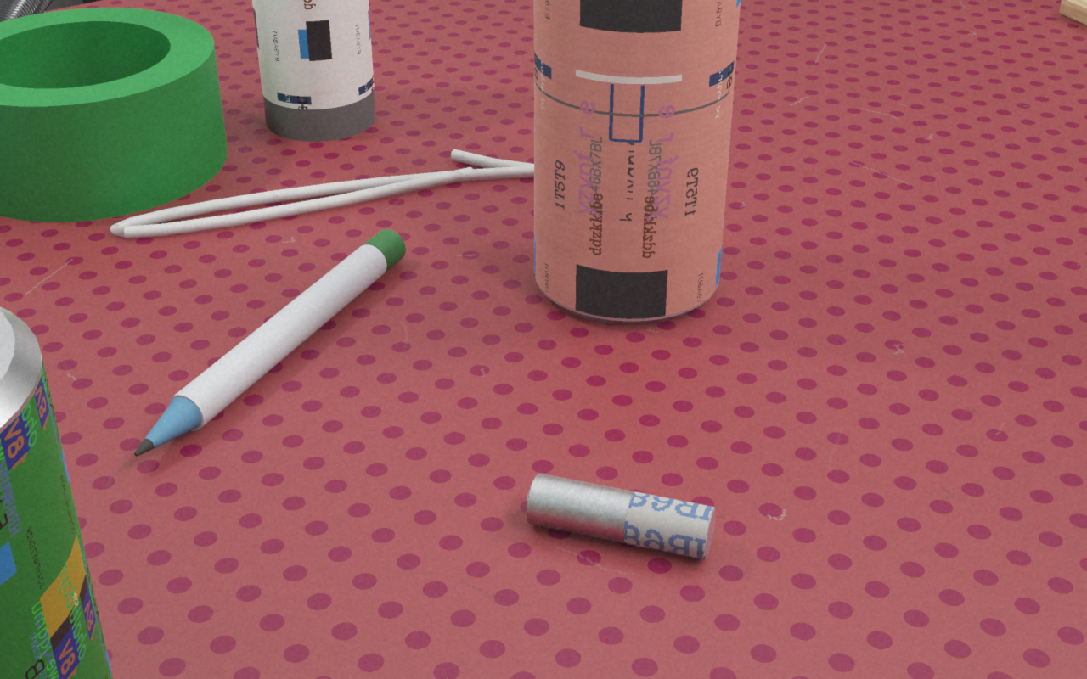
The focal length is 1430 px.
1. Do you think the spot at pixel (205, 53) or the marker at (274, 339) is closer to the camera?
marker at (274, 339)
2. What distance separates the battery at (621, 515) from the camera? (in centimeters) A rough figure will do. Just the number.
38
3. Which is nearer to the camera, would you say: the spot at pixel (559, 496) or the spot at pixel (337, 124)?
spot at pixel (559, 496)
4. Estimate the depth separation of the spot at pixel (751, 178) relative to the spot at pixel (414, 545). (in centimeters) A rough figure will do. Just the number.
20
